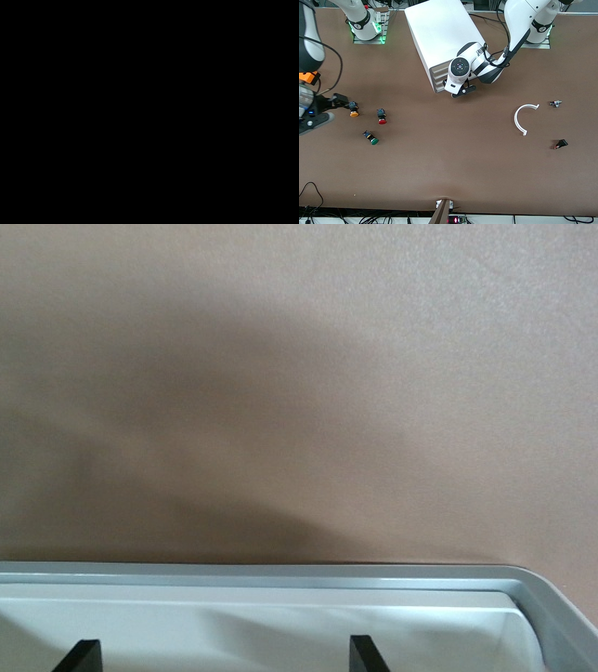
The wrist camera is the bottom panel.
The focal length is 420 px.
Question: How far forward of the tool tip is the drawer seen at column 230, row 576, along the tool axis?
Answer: roughly 2.5 centimeters

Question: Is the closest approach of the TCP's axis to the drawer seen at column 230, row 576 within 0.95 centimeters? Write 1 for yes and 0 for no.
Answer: 0

